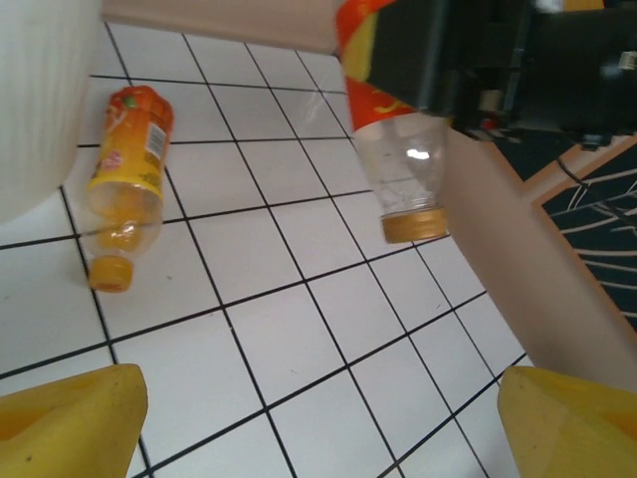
Q: Suppose the image is cut down the middle and the two halves trade places. Would the yellow-labelled bottle @ [124, 201] then sit in the left-hand half?
A: no
Q: When adding a border on one side to centre the yellow-labelled bottle @ [124, 201], which side gets the border, left or right?
A: left
